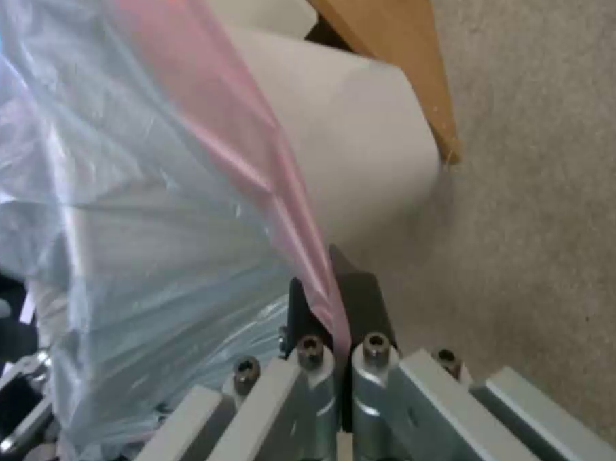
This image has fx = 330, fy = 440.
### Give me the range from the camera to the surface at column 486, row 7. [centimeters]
53.2

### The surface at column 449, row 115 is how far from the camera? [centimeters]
51.8

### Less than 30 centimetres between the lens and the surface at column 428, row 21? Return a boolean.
False

